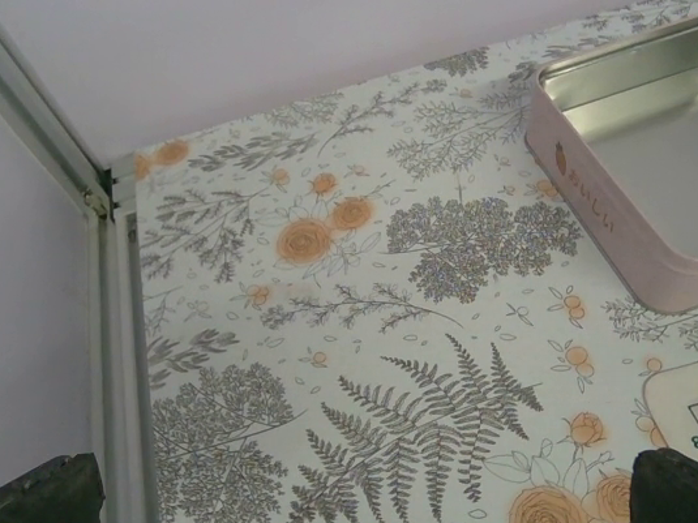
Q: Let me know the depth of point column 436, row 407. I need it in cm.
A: 32.6 cm
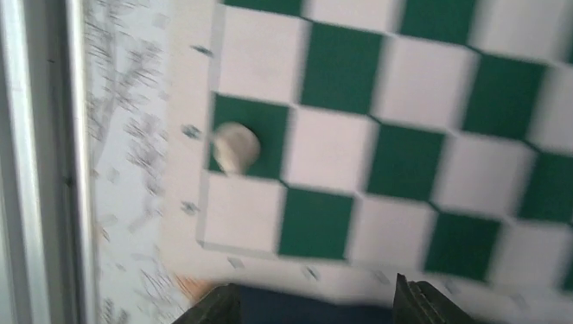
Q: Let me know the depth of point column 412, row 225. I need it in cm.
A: 17.8 cm
